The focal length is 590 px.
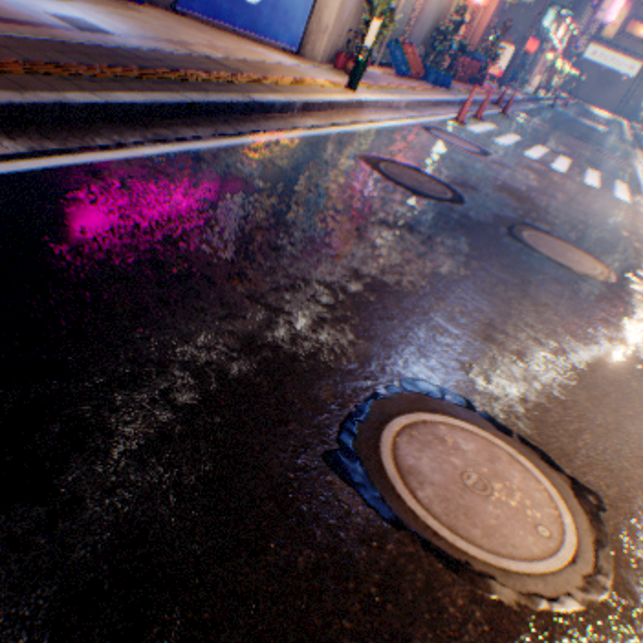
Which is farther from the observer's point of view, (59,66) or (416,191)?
(416,191)

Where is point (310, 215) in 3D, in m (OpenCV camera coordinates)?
(-0.14, -0.93, 5.58)

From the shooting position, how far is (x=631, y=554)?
2985 millimetres

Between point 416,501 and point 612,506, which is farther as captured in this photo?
point 612,506

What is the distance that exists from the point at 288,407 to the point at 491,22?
1057 inches

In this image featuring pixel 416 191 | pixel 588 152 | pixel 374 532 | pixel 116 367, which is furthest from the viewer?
pixel 588 152

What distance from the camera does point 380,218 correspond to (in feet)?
20.7

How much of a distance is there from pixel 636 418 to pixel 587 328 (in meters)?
1.48

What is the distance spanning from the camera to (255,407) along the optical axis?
110 inches

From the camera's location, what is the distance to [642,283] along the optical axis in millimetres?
8270

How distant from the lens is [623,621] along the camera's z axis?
253 cm

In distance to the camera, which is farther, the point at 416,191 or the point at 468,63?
the point at 468,63

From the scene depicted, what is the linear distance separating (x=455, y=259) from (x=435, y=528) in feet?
12.8

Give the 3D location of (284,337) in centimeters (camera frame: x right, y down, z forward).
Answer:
(-23, 11, 348)

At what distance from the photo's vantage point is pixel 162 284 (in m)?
3.45

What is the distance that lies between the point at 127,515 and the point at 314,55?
13.2 metres

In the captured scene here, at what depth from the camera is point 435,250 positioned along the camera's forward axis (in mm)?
6109

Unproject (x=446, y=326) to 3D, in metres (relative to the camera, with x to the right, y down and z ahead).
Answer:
(0.89, 0.07, 4.55)

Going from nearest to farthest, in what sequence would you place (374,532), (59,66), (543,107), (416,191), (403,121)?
1. (374,532)
2. (59,66)
3. (416,191)
4. (403,121)
5. (543,107)

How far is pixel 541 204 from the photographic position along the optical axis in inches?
413

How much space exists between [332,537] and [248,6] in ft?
40.4

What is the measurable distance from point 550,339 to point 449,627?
11.4 ft

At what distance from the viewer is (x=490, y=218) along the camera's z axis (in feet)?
26.8
